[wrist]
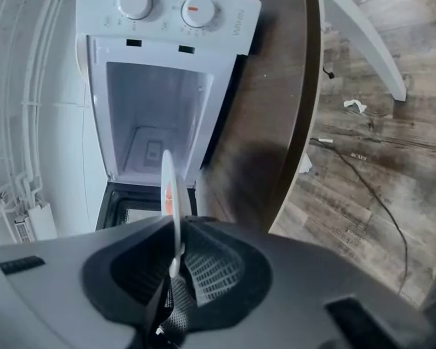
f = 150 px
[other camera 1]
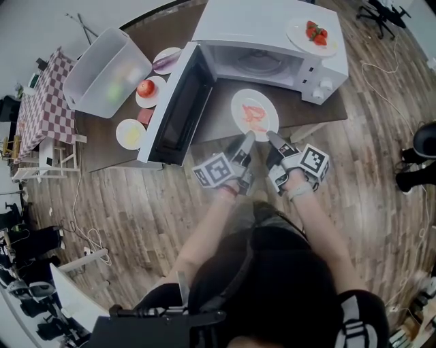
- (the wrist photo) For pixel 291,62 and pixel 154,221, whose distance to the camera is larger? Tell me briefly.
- Pixel 291,62 is the farther one.
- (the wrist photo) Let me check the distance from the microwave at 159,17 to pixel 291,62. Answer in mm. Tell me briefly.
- Around 160mm.
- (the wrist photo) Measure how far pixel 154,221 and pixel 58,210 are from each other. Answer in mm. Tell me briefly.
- Estimated: 3600mm.
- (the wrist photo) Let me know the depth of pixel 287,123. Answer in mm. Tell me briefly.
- 151mm, roughly.
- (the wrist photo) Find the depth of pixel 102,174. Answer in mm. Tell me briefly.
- Its depth is about 2039mm.
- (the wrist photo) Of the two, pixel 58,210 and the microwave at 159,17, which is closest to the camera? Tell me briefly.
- The microwave at 159,17 is in front.
